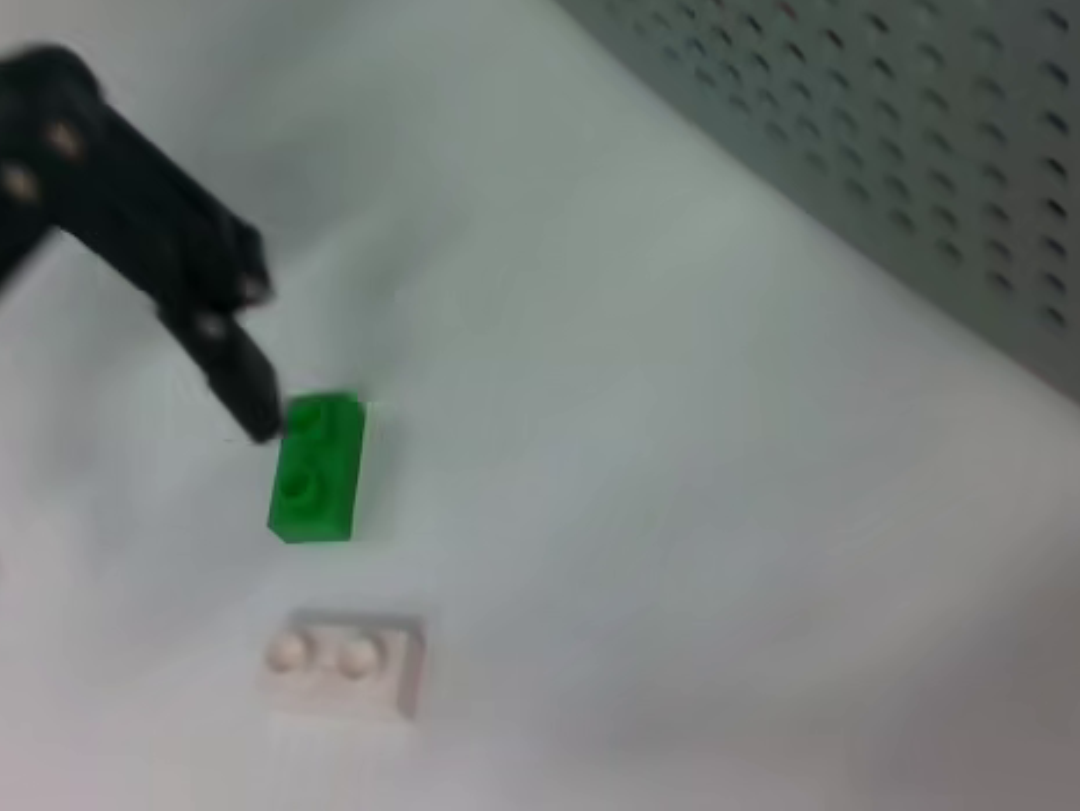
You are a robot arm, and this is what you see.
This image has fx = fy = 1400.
In camera coordinates, the green block at x=314, y=491 has a depth of twelve inches.
